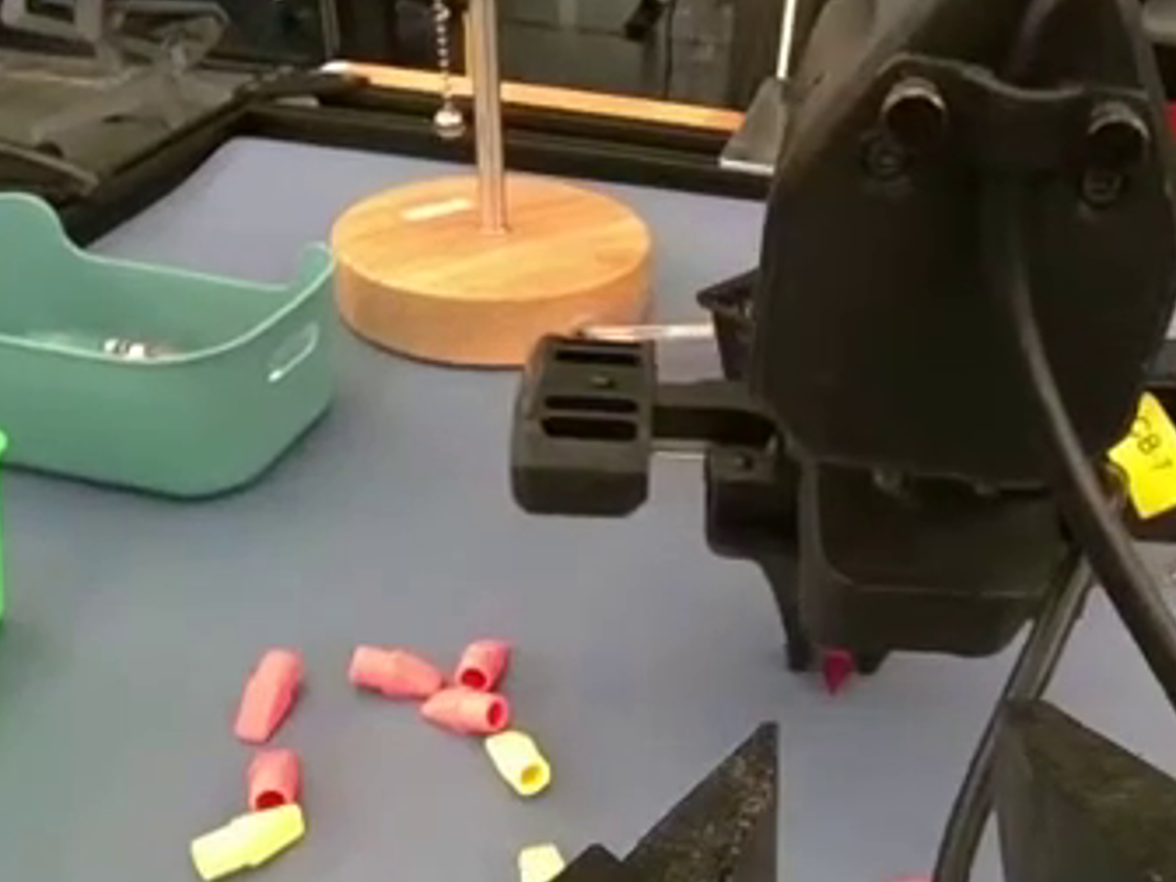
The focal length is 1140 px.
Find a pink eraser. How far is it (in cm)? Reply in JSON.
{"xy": [274, 684], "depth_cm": 30.9}
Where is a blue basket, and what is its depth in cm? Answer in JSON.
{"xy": [141, 372], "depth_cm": 34.4}
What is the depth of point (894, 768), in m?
0.316
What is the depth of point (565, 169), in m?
0.644
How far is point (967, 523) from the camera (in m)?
0.207
